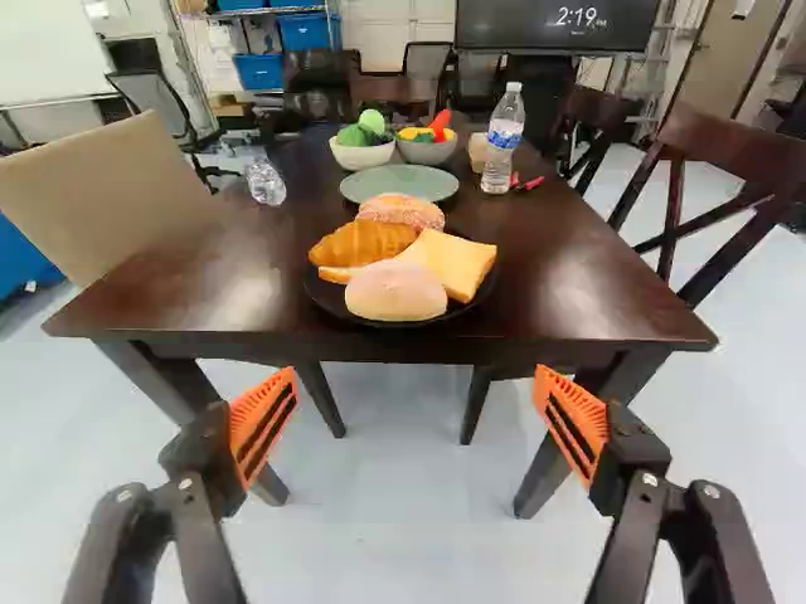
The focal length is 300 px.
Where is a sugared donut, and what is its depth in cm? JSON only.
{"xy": [402, 210], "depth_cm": 43.5}
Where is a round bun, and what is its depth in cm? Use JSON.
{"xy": [396, 292], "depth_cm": 30.9}
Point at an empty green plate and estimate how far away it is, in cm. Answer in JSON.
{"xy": [399, 184], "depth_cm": 66.5}
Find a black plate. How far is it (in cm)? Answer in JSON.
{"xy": [330, 300], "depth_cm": 35.4}
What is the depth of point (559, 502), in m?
0.793
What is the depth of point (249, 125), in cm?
330.4
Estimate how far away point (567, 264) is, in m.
0.427
